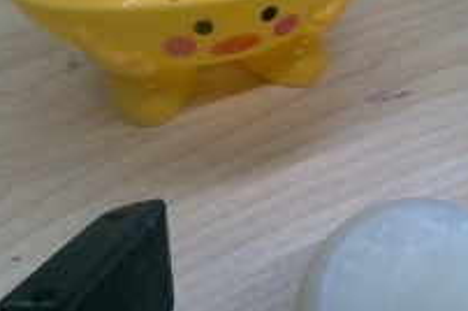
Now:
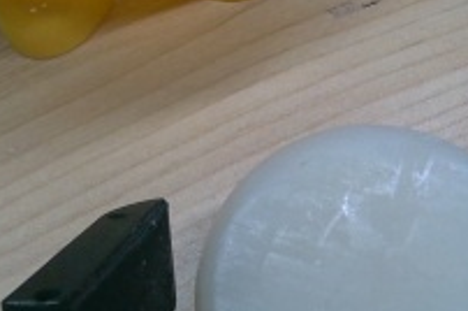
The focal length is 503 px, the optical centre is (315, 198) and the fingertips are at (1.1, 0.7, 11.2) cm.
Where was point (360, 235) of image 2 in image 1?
[418, 274]
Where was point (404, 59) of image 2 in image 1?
[430, 140]
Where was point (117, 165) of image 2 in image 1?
[209, 216]
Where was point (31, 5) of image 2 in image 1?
[142, 87]
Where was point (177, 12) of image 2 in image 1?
[250, 94]
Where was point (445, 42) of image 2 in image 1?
[462, 129]
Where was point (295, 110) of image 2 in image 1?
[347, 178]
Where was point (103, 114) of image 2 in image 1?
[195, 174]
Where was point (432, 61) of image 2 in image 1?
[451, 143]
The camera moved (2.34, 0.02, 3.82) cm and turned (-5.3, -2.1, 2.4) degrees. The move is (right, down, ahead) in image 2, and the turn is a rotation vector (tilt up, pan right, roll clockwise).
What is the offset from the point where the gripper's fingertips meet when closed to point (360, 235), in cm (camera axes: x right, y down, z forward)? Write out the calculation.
In image 1: (418, 274)
Lens distortion: small
With the camera's turn undone = (418, 274) rotated by (5.3, 2.1, -2.4) degrees = (438, 223)
Disparity in x = 438 - 360 = 78 px
Pixels from centre = 438 - 315 = 123 px
Depth = (focal length * move right - pixels from centre * move ahead) / disparity = (503 * 2.34 - 123 * 3.82) / 78 = (1177.02 - 469.86) / 78 = 707.16 / 78 = 9.1 cm
Right of the camera = (x - centre x) * depth / focal length = (360 - 315) * 9.1 / 503 = 0.8 cm
Down from the camera = (y - centre y) * depth / focal length = (235 - 198) * 9.1 / 503 = 0.7 cm
From the fingertips = (right, down, depth) - fingertips = (0.8, 0.7, 9.1) - (1.1, 0.7, 11.2) = (-0.3, 0.0, -2.1) cm
If I closed now, would that point be between the fingertips? yes
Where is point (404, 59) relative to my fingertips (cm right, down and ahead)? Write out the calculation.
In image 1: (430, 140)
Lens distortion: small
With the camera's turn undone = (430, 140) rotated by (5.3, 2.1, -2.4) degrees = (448, 86)
Disparity in x = 448 - 404 = 44 px
Pixels from centre = 448 - 315 = 133 px
Depth = (focal length * move right - pixels from centre * move ahead) / disparity = (503 * 2.34 - 133 * 3.82) / 44 = (1177.02 - 508.06) / 44 = 668.96 / 44 = 15.2 cm
Right of the camera = (x - centre x) * depth / focal length = (404 - 315) * 15.2 / 503 = 2.7 cm
Down from the camera = (y - centre y) * depth / focal length = (59 - 198) * 15.2 / 503 = -4.2 cm
From the fingertips = (right, down, depth) - fingertips = (2.7, -4.2, 15.2) - (1.1, 0.7, 11.2) = (1.6, -4.9, 4.0) cm
If I closed now, would that point be between the fingertips? no
